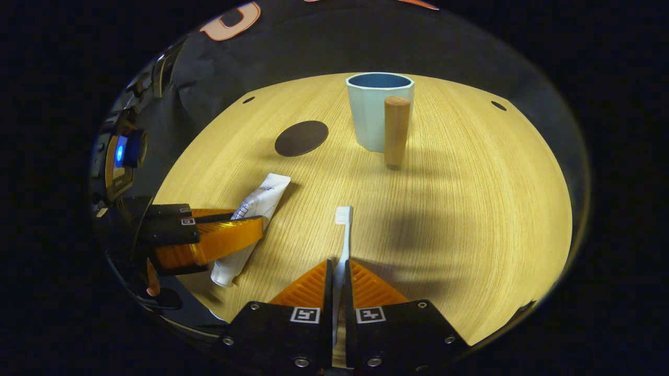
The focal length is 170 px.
**Question:** Tell me the distance from the viewpoint to the point at (473, 148). Measure in centimetres.
**Answer:** 19.1 centimetres

**Question:** Tell me the distance from the viewpoint to the point at (416, 200). Measure in centimetres.
**Answer:** 17.7 centimetres

**Question:** Tell me the distance from the viewpoint to the point at (466, 162). Measure in centimetres.
**Answer:** 18.4 centimetres

**Question:** Tell me the distance from the viewpoint to the point at (319, 317). Measure in centimetres.
**Answer:** 6.7 centimetres

**Question:** Tell me the distance from the viewpoint to the point at (357, 280). Measure in centimetres.
**Answer:** 11.3 centimetres

**Question:** Tell me the distance from the viewpoint to the point at (415, 302). Measure in centimetres.
**Answer:** 7.1 centimetres

**Question:** In this picture, how far from the camera is the point at (472, 188)? Measure in centimetres.
**Answer:** 16.6 centimetres

**Question:** Find the distance between the point at (415, 302) and the point at (466, 162). Measure in centimetres.
**Answer:** 22.5 centimetres

